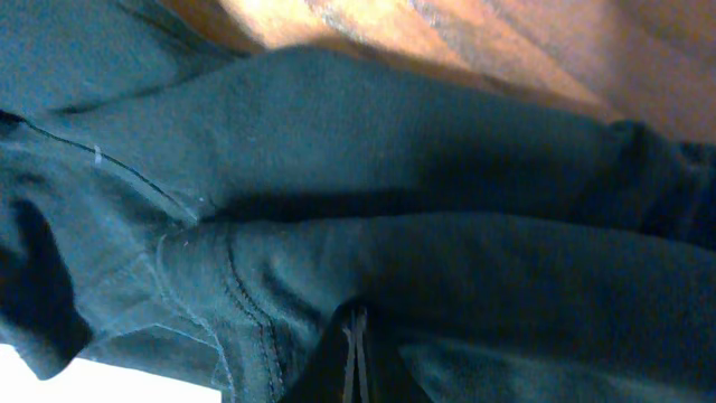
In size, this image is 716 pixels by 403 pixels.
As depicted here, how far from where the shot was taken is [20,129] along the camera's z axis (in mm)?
110

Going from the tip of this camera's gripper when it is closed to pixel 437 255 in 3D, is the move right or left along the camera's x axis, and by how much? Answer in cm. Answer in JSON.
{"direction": "right", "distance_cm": 2.1}

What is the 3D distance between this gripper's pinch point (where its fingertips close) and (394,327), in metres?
0.011

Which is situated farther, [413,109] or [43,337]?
[43,337]

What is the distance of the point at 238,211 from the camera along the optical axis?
0.338ft

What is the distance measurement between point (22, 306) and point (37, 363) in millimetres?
20

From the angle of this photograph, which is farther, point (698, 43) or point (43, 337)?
point (43, 337)

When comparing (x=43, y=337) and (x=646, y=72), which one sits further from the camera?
(x=43, y=337)

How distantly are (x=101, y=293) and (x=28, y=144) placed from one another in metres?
0.051

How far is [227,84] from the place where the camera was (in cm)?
9.6

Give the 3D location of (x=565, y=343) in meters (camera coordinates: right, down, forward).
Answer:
(0.052, 0.035, 0.088)

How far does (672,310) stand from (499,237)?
0.138 feet

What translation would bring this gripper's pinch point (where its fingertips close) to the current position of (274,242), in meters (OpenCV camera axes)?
(-0.021, -0.024, 0.001)

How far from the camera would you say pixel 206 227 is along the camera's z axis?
0.103 metres

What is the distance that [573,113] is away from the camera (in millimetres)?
92

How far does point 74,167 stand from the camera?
110 mm

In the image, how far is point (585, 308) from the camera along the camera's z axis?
0.087 meters

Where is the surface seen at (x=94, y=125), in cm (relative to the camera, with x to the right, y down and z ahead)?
(-7.5, -2.1, 10.3)

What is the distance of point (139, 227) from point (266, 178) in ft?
0.149

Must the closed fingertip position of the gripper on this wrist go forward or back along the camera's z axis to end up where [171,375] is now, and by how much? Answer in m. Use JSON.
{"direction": "forward", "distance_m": 0.031}

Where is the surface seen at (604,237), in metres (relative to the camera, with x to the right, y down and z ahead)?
(0.061, 0.009, 0.088)

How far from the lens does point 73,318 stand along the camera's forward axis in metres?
0.122

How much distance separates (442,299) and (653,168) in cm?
6.1

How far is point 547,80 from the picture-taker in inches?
3.78
